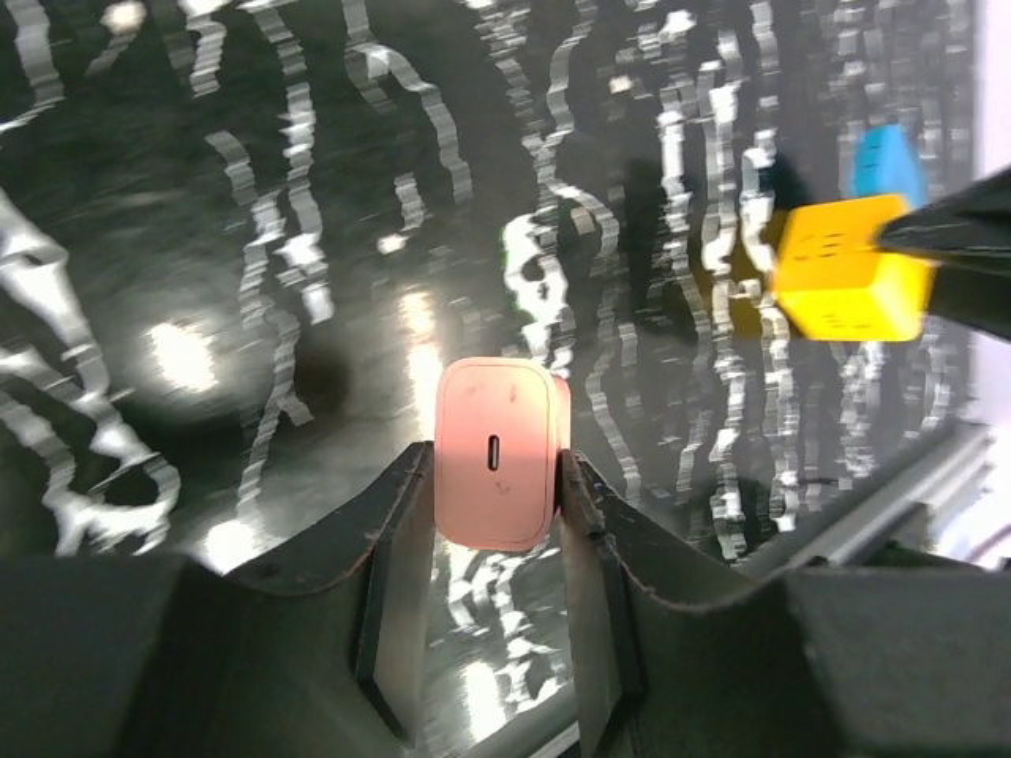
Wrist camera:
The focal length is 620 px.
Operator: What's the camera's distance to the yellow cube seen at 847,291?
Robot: Its depth is about 31.9 cm.
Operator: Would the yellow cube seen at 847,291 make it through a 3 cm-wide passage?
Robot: No.
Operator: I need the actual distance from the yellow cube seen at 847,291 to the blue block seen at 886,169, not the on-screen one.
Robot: 8.4 cm
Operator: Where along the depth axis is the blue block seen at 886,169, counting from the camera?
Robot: Looks like 34.3 cm.
